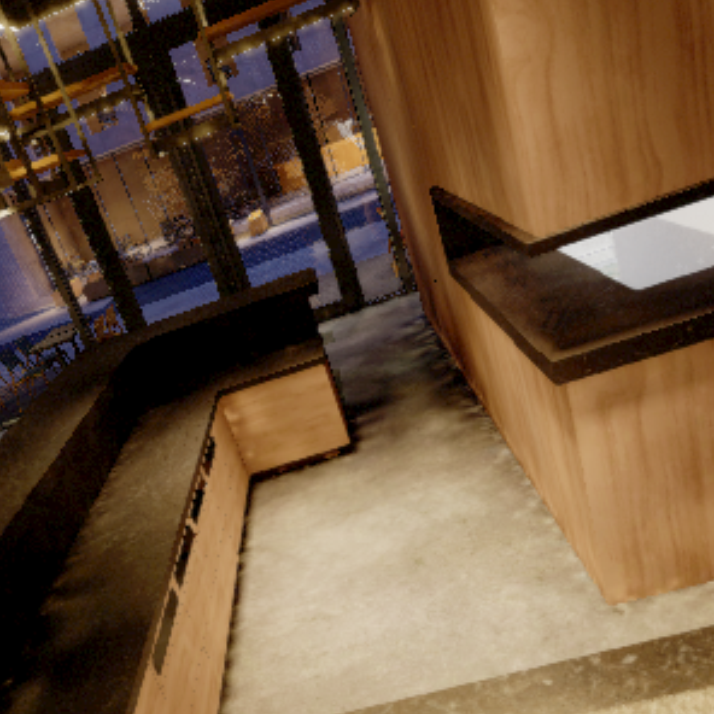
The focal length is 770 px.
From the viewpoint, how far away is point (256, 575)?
14.7ft

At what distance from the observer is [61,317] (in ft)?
71.0

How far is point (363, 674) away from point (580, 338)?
1725 millimetres

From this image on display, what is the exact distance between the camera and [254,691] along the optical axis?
11.4ft

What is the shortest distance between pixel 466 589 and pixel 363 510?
1.21 m

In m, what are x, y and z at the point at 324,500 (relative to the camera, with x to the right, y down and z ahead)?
(-0.23, 1.00, 5.18)

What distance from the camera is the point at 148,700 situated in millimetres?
2553

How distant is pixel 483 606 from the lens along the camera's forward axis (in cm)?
365

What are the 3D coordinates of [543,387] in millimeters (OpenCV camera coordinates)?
(797, 167, 3549)

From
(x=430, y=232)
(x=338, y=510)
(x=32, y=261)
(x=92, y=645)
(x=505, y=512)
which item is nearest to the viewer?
(x=92, y=645)

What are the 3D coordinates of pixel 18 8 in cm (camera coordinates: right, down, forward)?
(-242, -240, 567)

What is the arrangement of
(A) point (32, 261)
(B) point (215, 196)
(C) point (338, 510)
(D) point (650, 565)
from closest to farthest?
(D) point (650, 565), (C) point (338, 510), (B) point (215, 196), (A) point (32, 261)

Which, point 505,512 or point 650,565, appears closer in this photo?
point 650,565

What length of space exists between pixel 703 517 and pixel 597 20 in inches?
75.7

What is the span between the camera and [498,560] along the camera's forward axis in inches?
157

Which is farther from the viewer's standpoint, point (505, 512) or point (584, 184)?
point (505, 512)

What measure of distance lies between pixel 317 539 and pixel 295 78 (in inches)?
234

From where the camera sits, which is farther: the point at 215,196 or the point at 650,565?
the point at 215,196

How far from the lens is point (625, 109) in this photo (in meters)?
2.88

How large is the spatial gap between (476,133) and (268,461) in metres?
2.99

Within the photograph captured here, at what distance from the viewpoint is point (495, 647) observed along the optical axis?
3.35 meters

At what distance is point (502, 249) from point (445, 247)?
0.36 meters

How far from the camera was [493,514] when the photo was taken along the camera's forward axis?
4417mm
